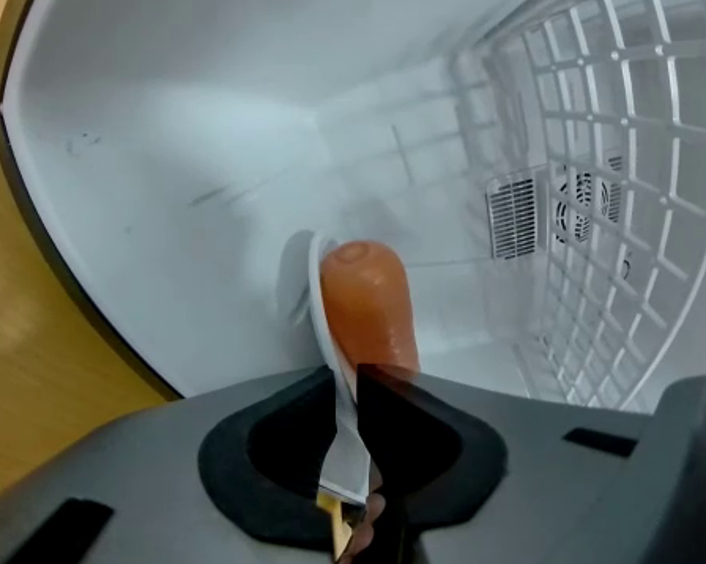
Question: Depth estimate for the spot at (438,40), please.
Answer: 0.110 meters

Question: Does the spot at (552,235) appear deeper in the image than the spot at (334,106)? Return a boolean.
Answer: true

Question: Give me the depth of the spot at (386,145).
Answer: 0.191 meters

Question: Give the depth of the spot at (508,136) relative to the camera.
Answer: 0.172 meters

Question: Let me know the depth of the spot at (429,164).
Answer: 0.197 meters

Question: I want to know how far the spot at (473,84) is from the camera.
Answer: 0.149 meters

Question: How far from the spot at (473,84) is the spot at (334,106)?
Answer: 0.124 meters

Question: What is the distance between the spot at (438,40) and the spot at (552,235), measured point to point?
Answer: 0.224 meters

